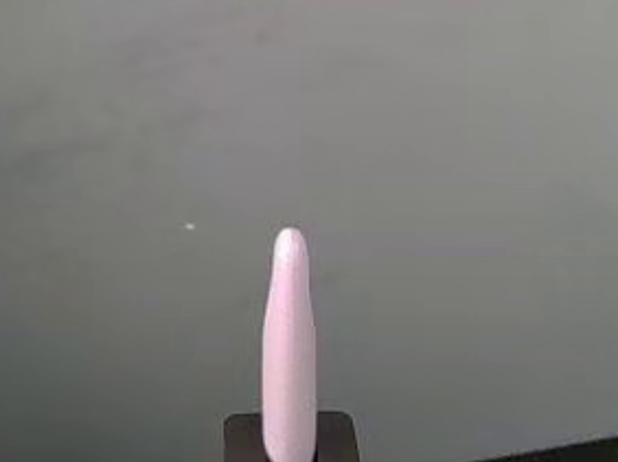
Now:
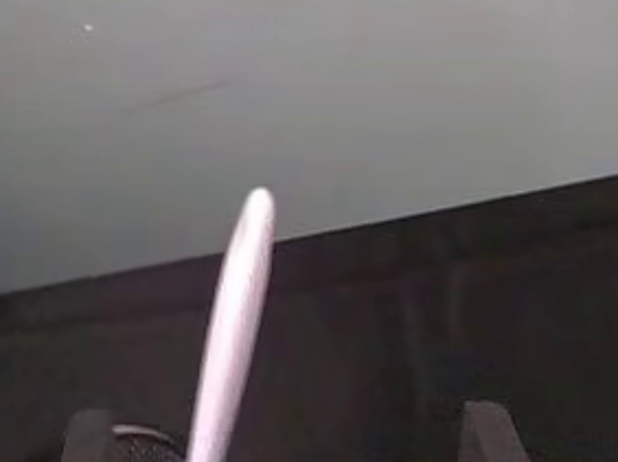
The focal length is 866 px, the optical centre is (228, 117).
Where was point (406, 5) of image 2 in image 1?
[514, 198]
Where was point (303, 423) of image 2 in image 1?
out of view
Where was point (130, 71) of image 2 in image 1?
[231, 267]
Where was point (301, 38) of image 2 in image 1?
[406, 232]
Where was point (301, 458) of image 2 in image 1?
out of view
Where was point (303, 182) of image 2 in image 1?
[413, 381]
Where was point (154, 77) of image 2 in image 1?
[256, 274]
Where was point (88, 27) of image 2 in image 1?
[190, 224]
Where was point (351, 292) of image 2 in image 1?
out of view
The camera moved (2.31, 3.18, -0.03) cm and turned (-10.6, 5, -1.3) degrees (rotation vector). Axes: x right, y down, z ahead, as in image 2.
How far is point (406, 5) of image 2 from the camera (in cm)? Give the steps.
In image 1: (514, 198)
Lens distortion: small
Without the rotation = (514, 198) rotated by (10.6, -5, 1.3) degrees = (432, 43)
Disparity in y = 43 - 5 = 38 px
Pixels from centre = 43 - 117 = -74 px
Depth = (focal length * move down - pixels from centre * move ahead) / disparity = (866 * 3.18 - (-74) * (-0.03)) / 38 = (2753.88 - 2.22) / 38 = 2751.66 / 38 = 72.4 cm
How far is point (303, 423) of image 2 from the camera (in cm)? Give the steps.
In image 1: out of view, so can't triangulate
Depth by eye ≈ 37.0 cm
